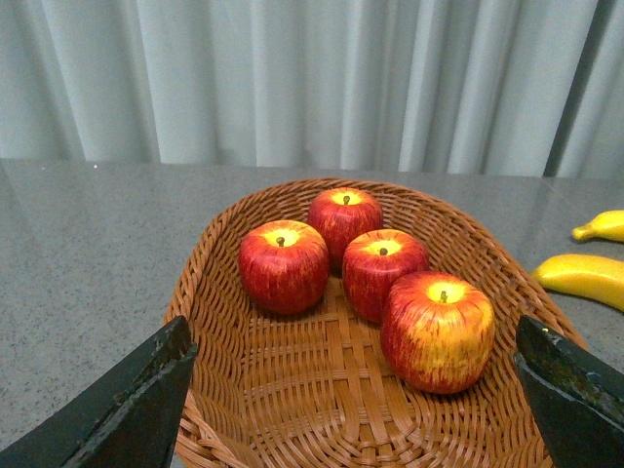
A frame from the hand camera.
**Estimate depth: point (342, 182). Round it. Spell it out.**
Forty-two centimetres

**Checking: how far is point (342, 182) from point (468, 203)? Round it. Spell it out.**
Twenty-two centimetres

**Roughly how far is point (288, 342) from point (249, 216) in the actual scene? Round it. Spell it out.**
Fourteen centimetres

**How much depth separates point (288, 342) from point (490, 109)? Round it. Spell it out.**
Thirty-three centimetres

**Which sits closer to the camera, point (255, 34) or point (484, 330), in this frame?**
Point (484, 330)

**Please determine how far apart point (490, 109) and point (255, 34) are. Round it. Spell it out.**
Thirty-eight centimetres

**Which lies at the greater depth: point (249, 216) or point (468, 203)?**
Point (468, 203)

